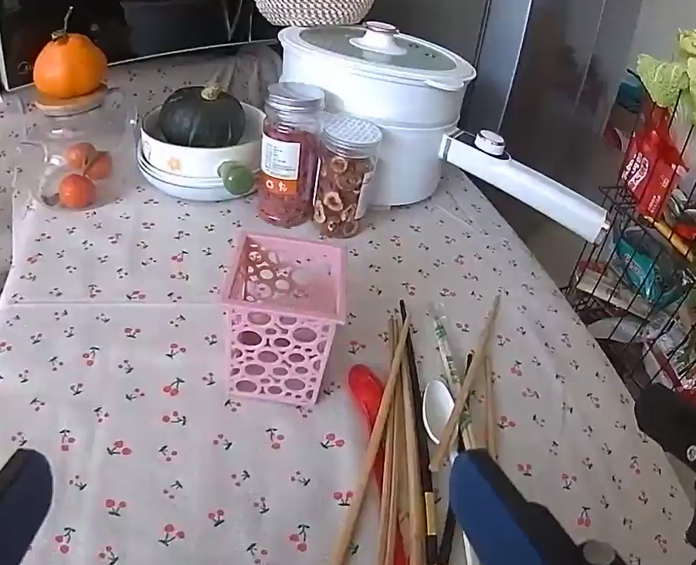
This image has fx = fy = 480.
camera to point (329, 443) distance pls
The camera is 32 centimetres from point (329, 443).

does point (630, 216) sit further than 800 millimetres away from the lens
No

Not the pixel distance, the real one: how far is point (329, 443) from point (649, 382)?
They're about 48 centimetres apart.

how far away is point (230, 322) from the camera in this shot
29 centimetres or so.

